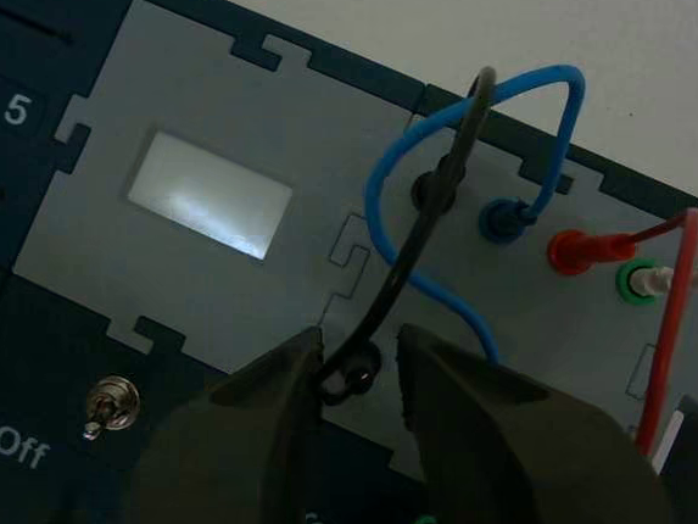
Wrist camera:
Question: Can you tell if the point at 150,17 is closer to the camera than the point at 223,484?
Answer: nope

Question: The point at 604,98 is how far from the point at 369,347? Round it.
Answer: 18 cm

Question: between the point at 604,98 and the point at 338,473 which is further from camera
Answer: the point at 604,98

Question: Can you see whether the point at 570,417 or the point at 369,347 is farther from the camera?
Answer: the point at 369,347

Question: Looking at this photo, what's the depth of the point at 151,333? Round it.
Answer: 16 cm

